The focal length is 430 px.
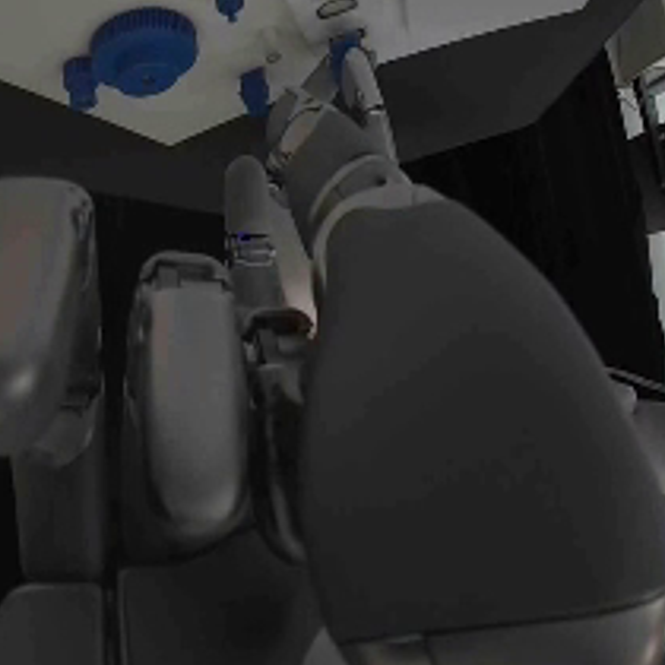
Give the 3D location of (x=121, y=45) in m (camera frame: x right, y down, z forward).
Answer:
(-0.107, -0.112, 0.175)

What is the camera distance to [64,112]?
9.49 inches

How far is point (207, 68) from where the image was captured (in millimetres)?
250

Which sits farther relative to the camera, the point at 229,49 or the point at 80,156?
the point at 80,156

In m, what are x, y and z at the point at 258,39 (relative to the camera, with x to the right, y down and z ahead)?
(-0.047, -0.145, 0.234)

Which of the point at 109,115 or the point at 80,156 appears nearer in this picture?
the point at 109,115

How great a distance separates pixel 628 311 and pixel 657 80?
715 millimetres

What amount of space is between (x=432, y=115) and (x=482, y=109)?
80mm

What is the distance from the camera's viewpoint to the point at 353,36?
239mm

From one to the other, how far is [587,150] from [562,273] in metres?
0.368

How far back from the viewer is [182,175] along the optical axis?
1.515 ft

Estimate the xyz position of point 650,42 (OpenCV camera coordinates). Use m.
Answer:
(1.069, -0.739, 1.028)

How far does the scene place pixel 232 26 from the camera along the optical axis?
213 mm

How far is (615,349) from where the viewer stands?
1.316m

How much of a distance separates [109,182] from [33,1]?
28.8 centimetres

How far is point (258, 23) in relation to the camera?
21.7 centimetres

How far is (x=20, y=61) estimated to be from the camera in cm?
16.9

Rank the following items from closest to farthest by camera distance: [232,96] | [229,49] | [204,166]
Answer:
[229,49], [232,96], [204,166]

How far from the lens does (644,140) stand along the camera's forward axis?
127.9 centimetres

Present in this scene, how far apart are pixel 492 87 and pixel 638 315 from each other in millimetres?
1248

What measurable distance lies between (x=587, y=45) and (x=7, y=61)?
498 millimetres

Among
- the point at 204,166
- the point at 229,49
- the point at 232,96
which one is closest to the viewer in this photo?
the point at 229,49
